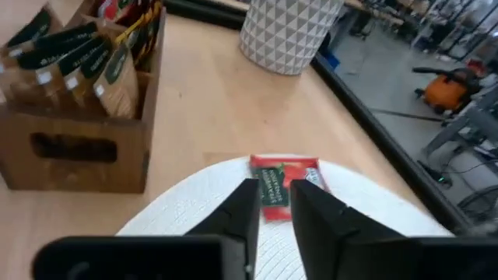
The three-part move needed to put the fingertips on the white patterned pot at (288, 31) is 1.7 inches to the right, 3.1 inches up and 11.4 inches forward.
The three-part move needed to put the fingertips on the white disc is 2.0 inches to the left, 2.2 inches down and 2.3 inches forward.
